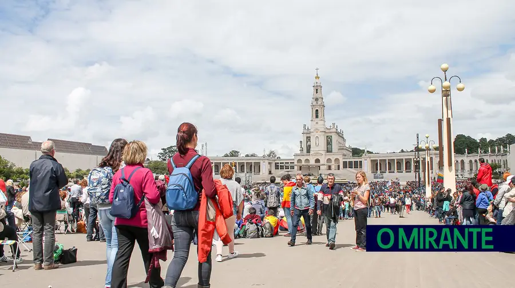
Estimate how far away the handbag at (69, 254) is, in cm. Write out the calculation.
Edges: (60, 259), (76, 259)
Real size ≈ 27.1 cm
Apparent size = 76 - 60 = 16 px
Focal length ≈ 440 px
Distance from the camera = focal length × real size / apparent size = 440 × 27.1 / 16 = 745.2 cm
